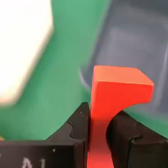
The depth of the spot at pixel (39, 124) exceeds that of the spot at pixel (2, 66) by 1.2 inches.
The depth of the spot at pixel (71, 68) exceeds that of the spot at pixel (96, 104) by 7.4 inches.
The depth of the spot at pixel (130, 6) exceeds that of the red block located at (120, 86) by 7.4 inches.
